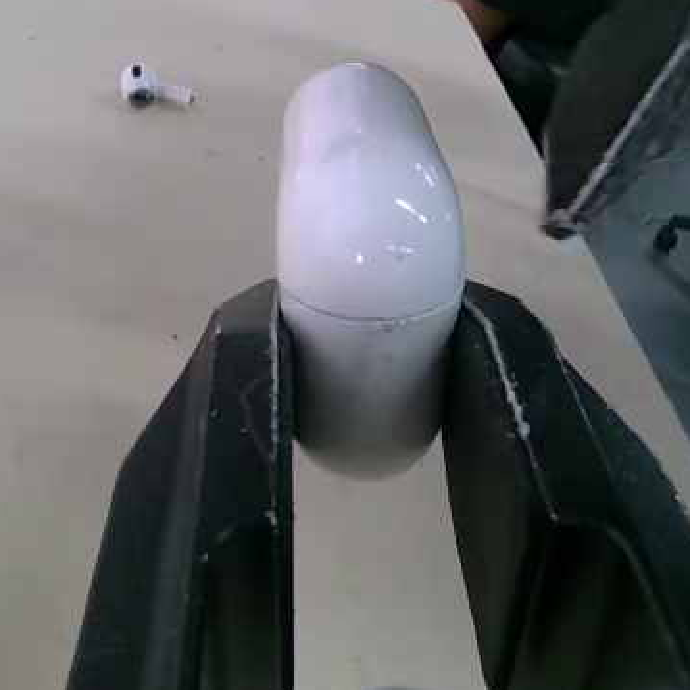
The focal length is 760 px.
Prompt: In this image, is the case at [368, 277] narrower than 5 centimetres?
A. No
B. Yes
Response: B. Yes

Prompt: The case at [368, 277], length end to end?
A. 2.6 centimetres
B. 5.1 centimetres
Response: B. 5.1 centimetres

